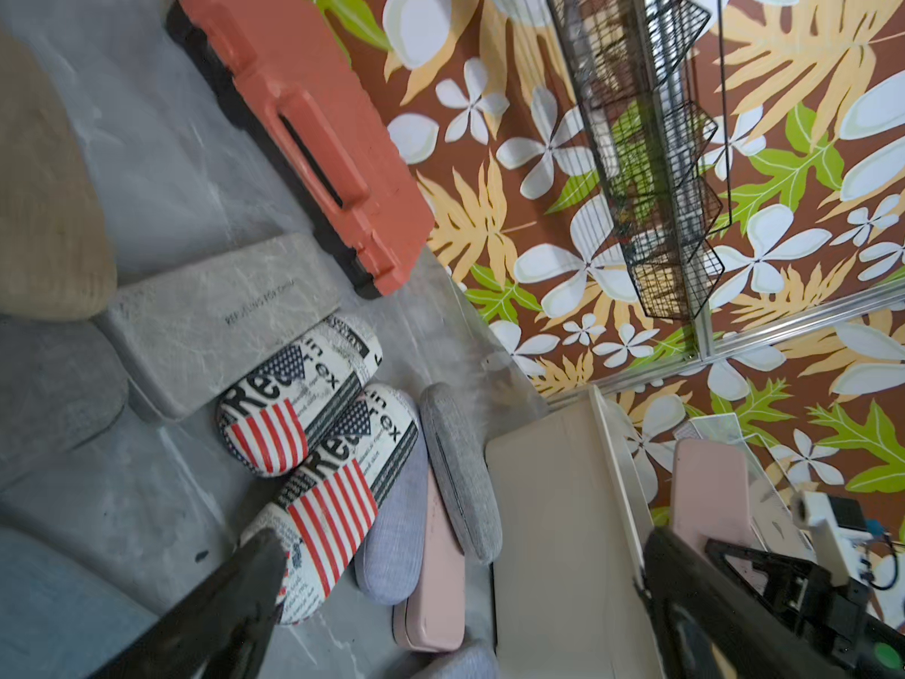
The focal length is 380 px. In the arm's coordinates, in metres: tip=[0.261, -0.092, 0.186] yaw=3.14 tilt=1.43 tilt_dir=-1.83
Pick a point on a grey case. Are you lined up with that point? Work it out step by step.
Grey case: at (194, 323)
Spot straight below the gripper: (134, 622)
Offset right in the image ~ -0.039 m (measured in the arm's xy plane; from this camera angle, the point appears right of the landing spot)
Offset up in the image ~ 0.120 m
Image right, in the arm's axes = (cos(yaw), sin(yaw)) = (cos(3.14), sin(3.14)) = (-1.000, 0.002)
Image up, in the arm's axes = (-sin(yaw), cos(yaw)) = (-0.002, -1.000)
Move = offset right * image right + offset up * image up = -0.039 * (-1.000, 0.002) + 0.120 * (-0.002, -1.000) = (0.039, -0.120) m
Target = tip + move = (0.261, -0.092) + (0.039, -0.120) = (0.300, -0.212) m
Length of the move = sqrt(0.039**2 + (-0.120)**2) = 0.126 m
Lined up (within 0.02 m)? 0.126 >= 0.02, so no
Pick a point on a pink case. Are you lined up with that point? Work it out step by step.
Pink case: at (428, 618)
Spot straight below the gripper: (134, 622)
Offset right in the image ~ 0.203 m
Offset up in the image ~ 0.036 m
Image right, in the arm's axes = (cos(yaw), sin(yaw)) = (cos(3.14), sin(3.14)) = (-1.000, 0.002)
Image up, in the arm's axes = (-sin(yaw), cos(yaw)) = (-0.002, -1.000)
Move = offset right * image right + offset up * image up = 0.203 * (-1.000, 0.002) + 0.036 * (-0.002, -1.000) = (-0.203, -0.036) m
Target = tip + move = (0.261, -0.092) + (-0.203, -0.036) = (0.058, -0.128) m
Length of the move = sqrt((-0.203)**2 + (-0.036)**2) = 0.206 m
Lined up (within 0.02 m)? 0.206 >= 0.02, so no
